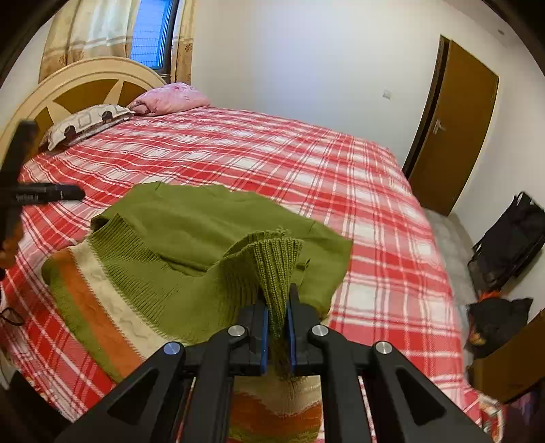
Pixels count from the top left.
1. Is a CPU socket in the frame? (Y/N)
N
2. What's the range from the camera to the spot at (202, 253)? Answer in meters.
Roughly 0.275 m from the viewpoint.
3. The spot at (269, 82) and the pink pillow: which is further from the camera?
The spot at (269, 82), it's more distant.
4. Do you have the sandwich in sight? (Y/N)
N
